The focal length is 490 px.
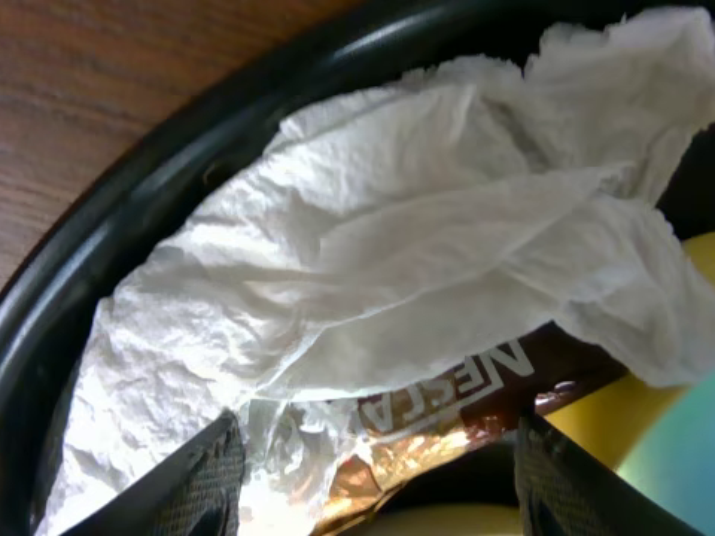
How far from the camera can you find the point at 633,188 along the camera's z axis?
93 mm

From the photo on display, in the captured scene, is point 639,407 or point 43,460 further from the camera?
point 43,460

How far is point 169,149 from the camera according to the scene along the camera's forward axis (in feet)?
0.302

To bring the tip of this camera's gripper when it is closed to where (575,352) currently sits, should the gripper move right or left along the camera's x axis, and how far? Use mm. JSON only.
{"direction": "right", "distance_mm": 36}

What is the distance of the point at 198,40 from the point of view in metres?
0.100

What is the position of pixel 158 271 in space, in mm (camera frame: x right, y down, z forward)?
(-37, 1, 94)

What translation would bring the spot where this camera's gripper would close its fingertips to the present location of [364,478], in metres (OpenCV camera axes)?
(-0.003, 0.009, 0.003)

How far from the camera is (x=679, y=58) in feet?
0.289

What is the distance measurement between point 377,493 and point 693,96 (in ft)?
0.337

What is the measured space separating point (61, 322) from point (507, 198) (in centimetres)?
9.5

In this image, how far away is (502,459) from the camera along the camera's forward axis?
14.2 cm

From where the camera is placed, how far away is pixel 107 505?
63mm

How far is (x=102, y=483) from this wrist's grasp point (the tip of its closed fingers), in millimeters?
56

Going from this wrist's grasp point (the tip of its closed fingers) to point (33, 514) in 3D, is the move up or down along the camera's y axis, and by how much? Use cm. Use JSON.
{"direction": "down", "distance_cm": 3.2}

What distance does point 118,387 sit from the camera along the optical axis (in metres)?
0.094

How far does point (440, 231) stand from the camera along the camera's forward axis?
8.4 cm

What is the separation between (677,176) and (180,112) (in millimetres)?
118

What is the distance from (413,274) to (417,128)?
0.088 ft

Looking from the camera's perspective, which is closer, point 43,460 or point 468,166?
point 468,166

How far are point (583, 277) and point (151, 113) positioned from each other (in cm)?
9.2

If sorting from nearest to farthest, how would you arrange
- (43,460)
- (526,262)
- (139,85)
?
1. (526,262)
2. (139,85)
3. (43,460)

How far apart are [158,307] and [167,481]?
0.111 ft

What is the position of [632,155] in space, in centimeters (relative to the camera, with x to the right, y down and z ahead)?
(5.4, -2.2, 9.2)

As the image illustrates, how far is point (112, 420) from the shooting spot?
0.095 m

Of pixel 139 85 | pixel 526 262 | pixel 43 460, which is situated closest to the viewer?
pixel 526 262

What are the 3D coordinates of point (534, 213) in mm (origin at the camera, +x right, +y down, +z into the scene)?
(30, -9, 81)

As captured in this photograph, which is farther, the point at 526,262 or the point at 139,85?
the point at 139,85
